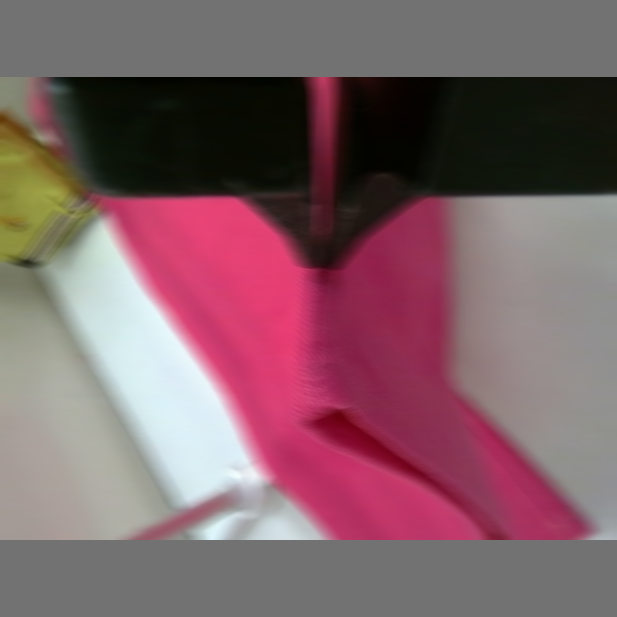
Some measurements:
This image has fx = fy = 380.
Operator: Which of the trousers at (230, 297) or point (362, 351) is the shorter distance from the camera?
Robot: point (362, 351)
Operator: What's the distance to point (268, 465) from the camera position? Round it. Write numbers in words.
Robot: thirty-nine centimetres
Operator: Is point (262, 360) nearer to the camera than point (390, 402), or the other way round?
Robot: point (390, 402)
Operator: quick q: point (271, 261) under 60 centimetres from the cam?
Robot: yep
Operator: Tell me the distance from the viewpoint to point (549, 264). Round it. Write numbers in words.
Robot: twenty-eight centimetres
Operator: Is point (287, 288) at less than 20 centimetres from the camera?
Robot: nope
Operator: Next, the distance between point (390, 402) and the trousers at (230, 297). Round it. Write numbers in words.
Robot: thirty-three centimetres
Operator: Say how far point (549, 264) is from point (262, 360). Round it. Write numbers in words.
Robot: twenty-nine centimetres
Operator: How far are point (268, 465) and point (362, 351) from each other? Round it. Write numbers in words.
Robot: twenty-nine centimetres
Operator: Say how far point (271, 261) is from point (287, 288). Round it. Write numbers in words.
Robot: four centimetres
